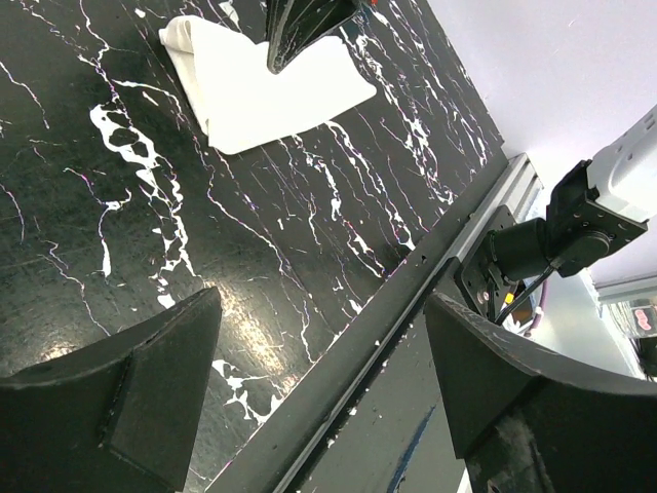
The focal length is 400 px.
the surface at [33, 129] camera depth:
19.8 centimetres.
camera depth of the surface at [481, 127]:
60.3 centimetres.
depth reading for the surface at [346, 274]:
31.4 centimetres.
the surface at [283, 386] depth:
24.8 centimetres.
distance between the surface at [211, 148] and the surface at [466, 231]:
33.0 centimetres.
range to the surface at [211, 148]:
26.6 centimetres.
